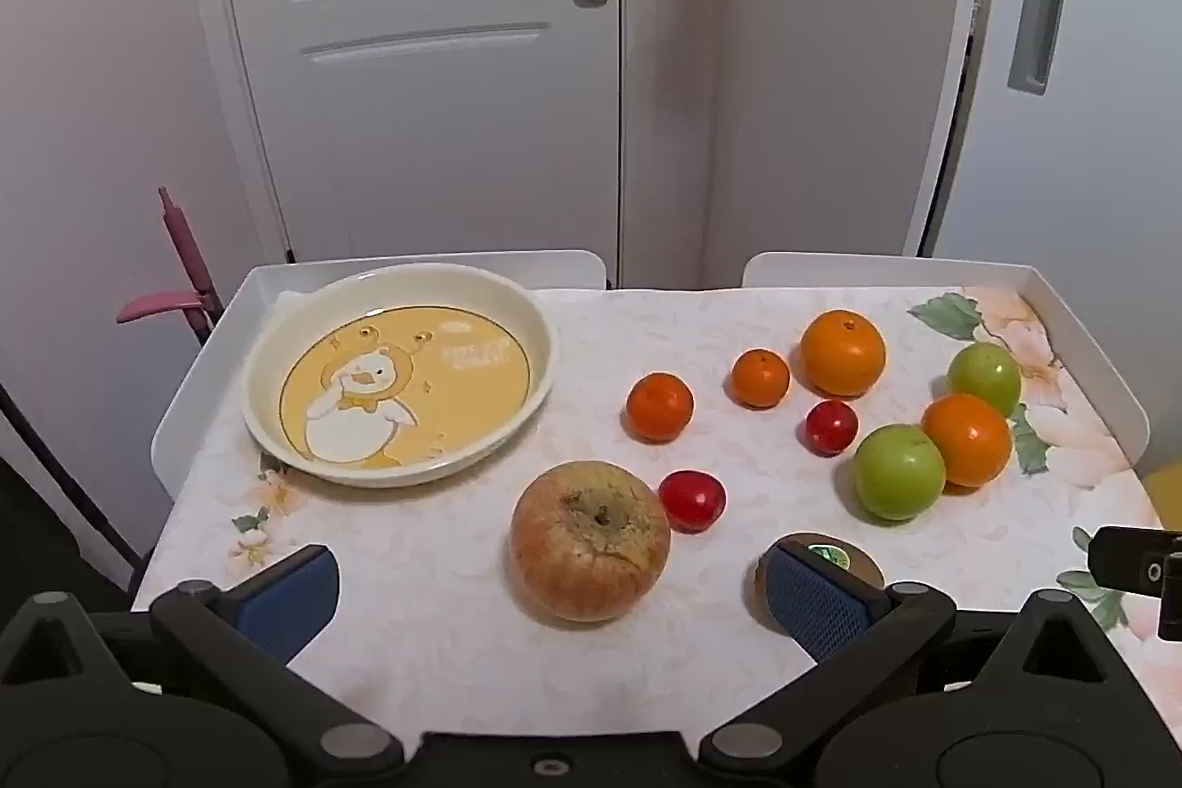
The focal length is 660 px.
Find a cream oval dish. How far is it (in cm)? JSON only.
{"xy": [395, 374], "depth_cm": 42.7}
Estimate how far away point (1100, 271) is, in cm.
53.9
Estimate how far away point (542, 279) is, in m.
0.482
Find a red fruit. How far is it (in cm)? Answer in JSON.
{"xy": [692, 499], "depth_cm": 32.8}
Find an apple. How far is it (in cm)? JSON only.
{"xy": [900, 475], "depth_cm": 30.8}
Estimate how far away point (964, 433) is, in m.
0.322
